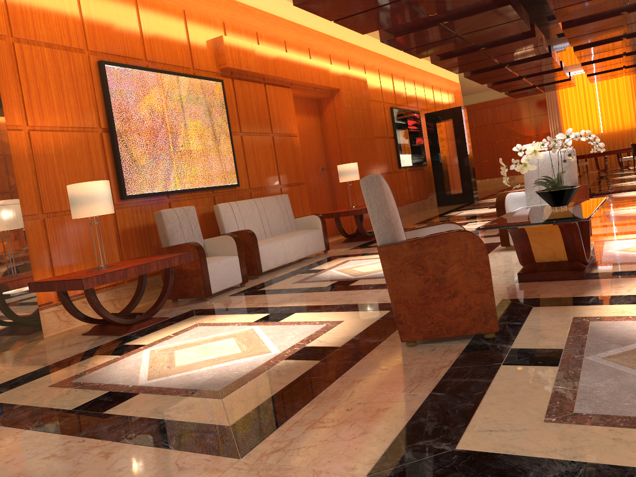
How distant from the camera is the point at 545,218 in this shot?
12.6ft

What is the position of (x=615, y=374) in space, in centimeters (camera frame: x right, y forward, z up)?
(121, 223, -64)

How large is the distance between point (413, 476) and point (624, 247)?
4092 mm

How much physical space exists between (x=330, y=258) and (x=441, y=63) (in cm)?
674

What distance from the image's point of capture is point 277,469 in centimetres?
188

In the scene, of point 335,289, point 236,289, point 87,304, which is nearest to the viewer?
point 335,289

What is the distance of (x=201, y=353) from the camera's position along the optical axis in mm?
3539

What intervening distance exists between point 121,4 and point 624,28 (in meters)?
10.4

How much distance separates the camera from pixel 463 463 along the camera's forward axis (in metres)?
1.74

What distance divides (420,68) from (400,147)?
3.57 metres

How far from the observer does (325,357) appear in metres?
3.05

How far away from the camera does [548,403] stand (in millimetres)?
2073

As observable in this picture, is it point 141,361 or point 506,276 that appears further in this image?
point 506,276

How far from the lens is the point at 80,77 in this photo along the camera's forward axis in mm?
5502

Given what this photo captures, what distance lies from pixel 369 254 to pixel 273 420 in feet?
16.1

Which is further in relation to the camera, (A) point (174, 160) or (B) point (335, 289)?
(A) point (174, 160)

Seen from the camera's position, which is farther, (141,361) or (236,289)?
(236,289)

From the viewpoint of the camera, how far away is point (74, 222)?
526 cm

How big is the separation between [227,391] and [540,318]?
5.95ft

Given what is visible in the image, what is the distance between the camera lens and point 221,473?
1.91 meters

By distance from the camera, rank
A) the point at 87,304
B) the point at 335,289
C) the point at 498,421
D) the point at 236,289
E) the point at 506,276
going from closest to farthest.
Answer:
the point at 498,421 < the point at 506,276 < the point at 335,289 < the point at 87,304 < the point at 236,289

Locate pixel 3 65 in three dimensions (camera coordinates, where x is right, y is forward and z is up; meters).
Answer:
(-2.76, 4.82, 1.32)

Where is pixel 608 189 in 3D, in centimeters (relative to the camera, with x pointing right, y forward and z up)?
(620, 1172, 57)
